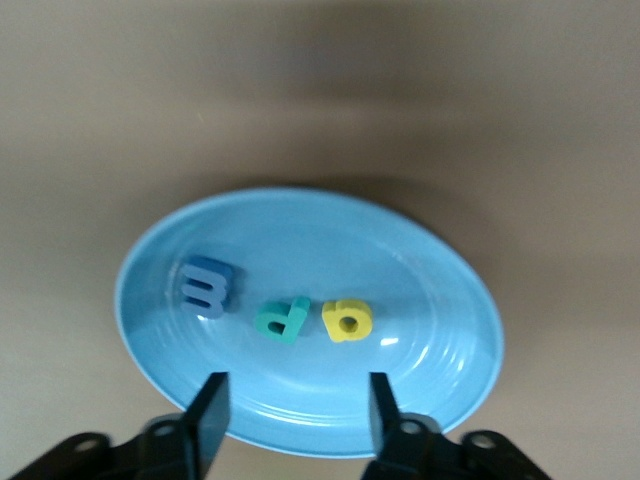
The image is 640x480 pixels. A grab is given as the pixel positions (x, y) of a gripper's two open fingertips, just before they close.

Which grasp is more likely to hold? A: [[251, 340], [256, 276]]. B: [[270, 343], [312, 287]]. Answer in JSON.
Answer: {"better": "B", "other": "slips"}

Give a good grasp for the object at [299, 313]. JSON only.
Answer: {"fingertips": [[266, 351], [304, 271]]}

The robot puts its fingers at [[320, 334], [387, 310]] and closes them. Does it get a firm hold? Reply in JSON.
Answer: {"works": true}

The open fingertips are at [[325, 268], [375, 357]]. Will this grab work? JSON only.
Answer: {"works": true}

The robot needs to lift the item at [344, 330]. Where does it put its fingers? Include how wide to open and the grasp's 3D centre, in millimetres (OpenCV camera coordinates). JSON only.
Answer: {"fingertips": [[334, 287], [364, 344]], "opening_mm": 44, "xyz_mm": [14, 39, 206]}

